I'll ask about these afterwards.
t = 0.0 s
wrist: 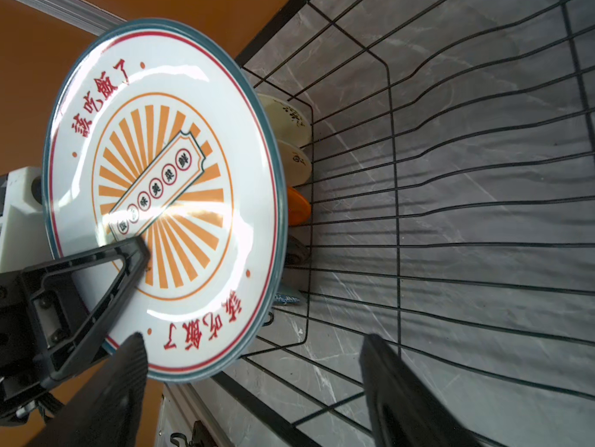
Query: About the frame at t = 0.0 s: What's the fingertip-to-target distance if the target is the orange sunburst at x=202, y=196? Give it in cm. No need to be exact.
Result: 8
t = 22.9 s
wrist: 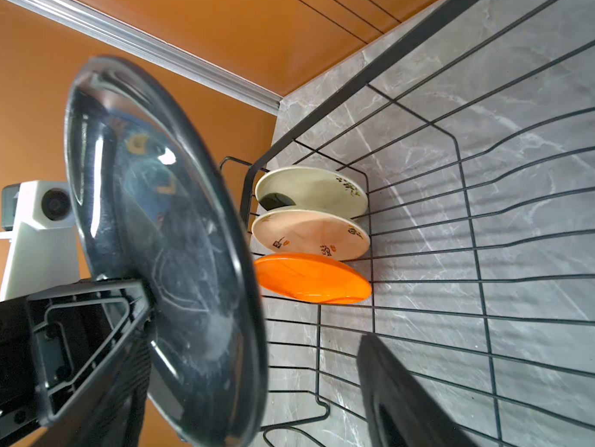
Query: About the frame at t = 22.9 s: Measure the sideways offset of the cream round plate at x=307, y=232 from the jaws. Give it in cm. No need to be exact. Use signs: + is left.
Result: -7
